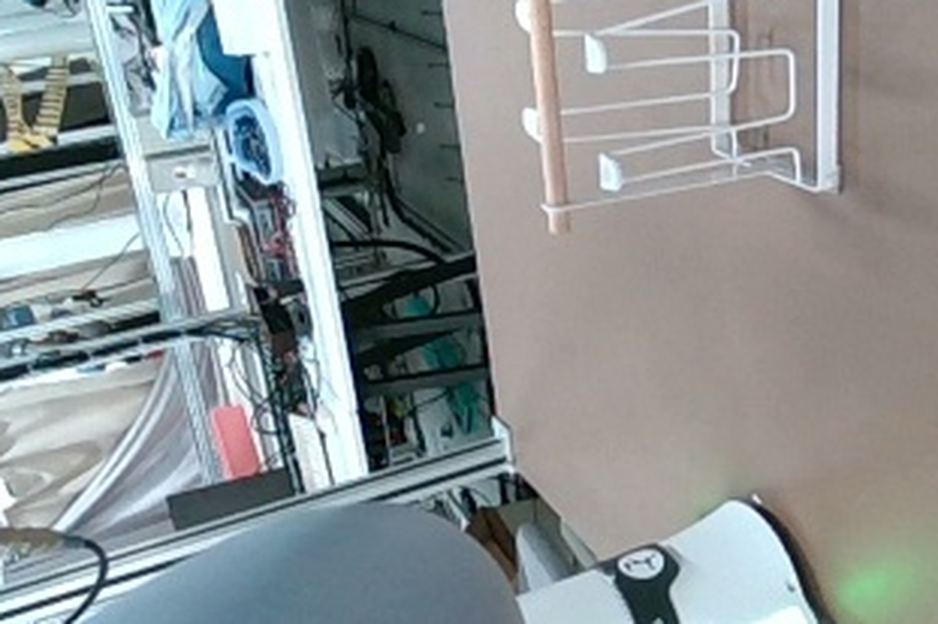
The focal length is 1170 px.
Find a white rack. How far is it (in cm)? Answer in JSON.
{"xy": [707, 52], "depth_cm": 89.9}
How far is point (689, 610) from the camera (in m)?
0.979
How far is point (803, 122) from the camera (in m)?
0.815
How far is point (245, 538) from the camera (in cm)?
16.3
